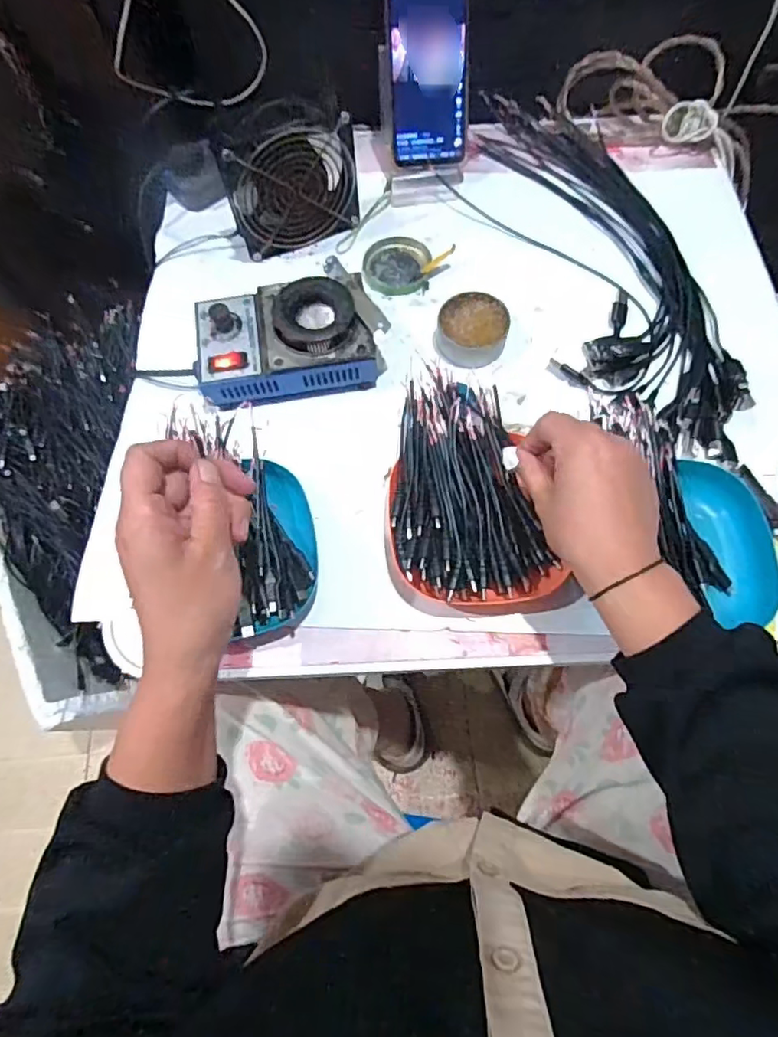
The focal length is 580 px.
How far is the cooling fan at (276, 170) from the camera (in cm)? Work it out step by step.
Endpoints: (270, 101), (313, 245)
Actual size ≈ 14.1 cm
Apparent size = √((313 - 270)² + (245 - 101)²) = 150 px
Distance = focal length · actual size / apparent size = 580 · 14.1 / 150 = 54.5 cm
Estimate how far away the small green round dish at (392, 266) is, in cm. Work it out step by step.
Endpoints: (362, 260), (431, 260)
Actual size ≈ 6.9 cm
Apparent size = 431 - 362 = 69 px
Distance = focal length · actual size / apparent size = 580 · 6.9 / 69 = 58.0 cm
